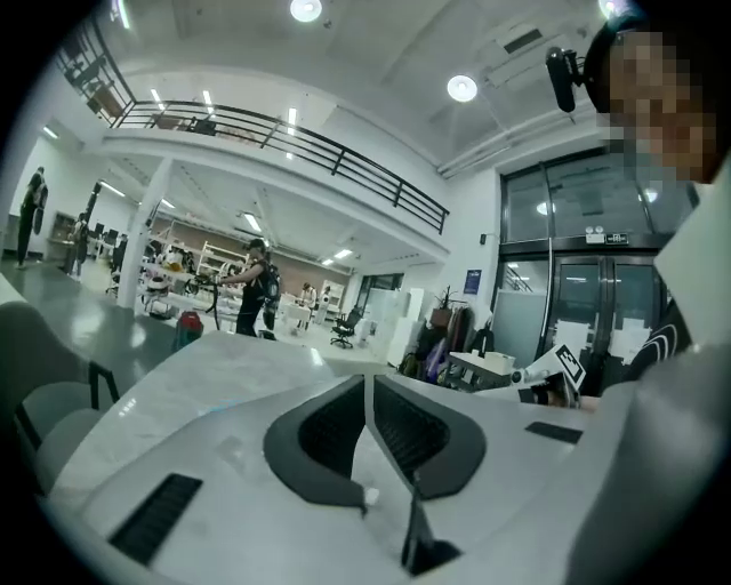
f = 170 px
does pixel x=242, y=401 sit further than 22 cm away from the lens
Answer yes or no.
yes
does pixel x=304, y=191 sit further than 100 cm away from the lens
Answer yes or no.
yes
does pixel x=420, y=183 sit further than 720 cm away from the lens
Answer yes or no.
no
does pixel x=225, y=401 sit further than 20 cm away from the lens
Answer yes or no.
yes
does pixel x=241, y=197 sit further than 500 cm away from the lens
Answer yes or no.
no
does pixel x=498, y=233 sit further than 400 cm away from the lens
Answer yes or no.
no
